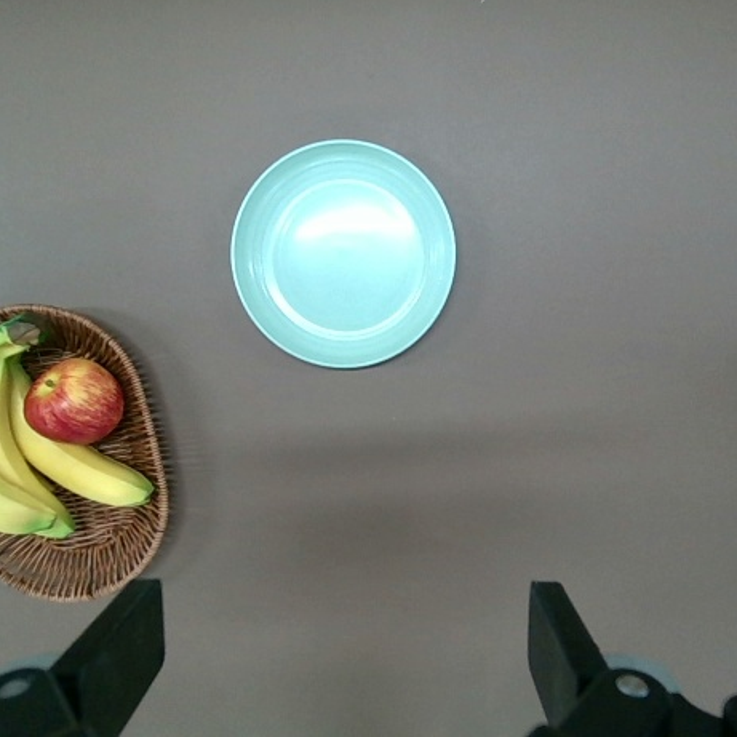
From the plate at (344, 248), which vertical direction in the image leads to the apple? Choose up or down.
1: down 2: up
1
To line up with the apple, should the gripper slide right or left?
1: left 2: right
1
Which sideways direction, as seen in the image, moves the gripper away from the plate at (344, 248)?
1: left 2: right
2
